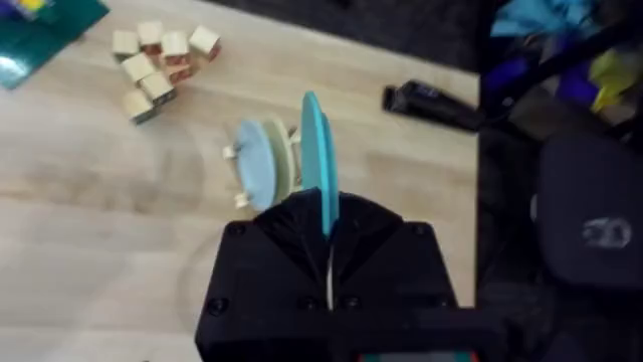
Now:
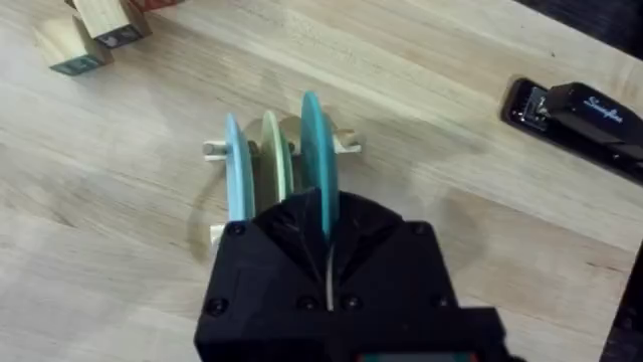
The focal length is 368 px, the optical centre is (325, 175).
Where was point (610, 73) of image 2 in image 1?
[432, 78]
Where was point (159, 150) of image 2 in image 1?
[196, 159]
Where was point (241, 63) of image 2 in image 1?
[234, 103]
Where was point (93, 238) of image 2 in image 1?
[165, 220]
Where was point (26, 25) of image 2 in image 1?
[104, 100]
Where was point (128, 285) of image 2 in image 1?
[191, 245]
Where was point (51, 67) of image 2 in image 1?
[129, 119]
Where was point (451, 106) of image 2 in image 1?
[355, 107]
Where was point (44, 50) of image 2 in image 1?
[125, 111]
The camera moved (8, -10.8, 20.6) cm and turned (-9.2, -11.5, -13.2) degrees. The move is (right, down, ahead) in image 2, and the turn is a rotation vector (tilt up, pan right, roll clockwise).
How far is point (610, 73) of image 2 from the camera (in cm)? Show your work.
In image 1: (432, 78)
Lens distortion: small
Corrected for the turn = (432, 78) rotated by (9.2, 11.5, 13.2) degrees = (557, 40)
Disparity in x = 557 - 610 = -53 px
Pixels from centre = 557 - 325 = 232 px
Depth = (focal length * move right - pixels from centre * move ahead) / disparity = (368 * 8 - 232 * 20.6) / (-53) = (2944 - 4779.2) / (-53) = -1835.2 / (-53) = 34.6 cm
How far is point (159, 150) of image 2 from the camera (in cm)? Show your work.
In image 1: (196, 159)
Lens distortion: small
Corrected for the turn = (196, 159) rotated by (9.2, 11.5, 13.2) degrees = (285, 81)
Disparity in x = 285 - 159 = 126 px
Pixels from centre = 285 - 325 = -40 px
Depth = (focal length * move right - pixels from centre * move ahead) / disparity = (368 * 8 - (-40) * 20.6) / 126 = (2944 - (-824)) / 126 = 3768 / 126 = 29.9 cm
